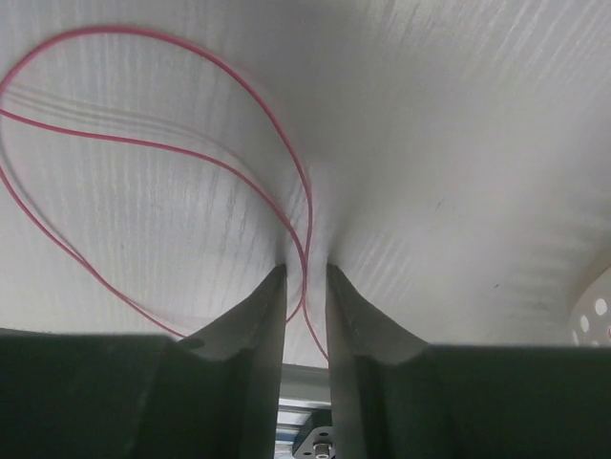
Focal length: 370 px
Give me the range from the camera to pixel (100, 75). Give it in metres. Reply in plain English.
Along the camera's viewing axis, pixel (100, 75) is 0.096 m out.
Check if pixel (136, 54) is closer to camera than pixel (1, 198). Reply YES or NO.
YES
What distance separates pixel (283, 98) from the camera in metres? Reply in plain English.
Pixel (283, 98) is at a depth of 0.101 m.
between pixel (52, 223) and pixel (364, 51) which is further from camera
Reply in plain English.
Between pixel (52, 223) and pixel (364, 51), the greater distance from the camera belongs to pixel (52, 223).
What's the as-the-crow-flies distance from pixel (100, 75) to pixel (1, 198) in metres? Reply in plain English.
Pixel (100, 75) and pixel (1, 198) sit about 0.062 m from each other.
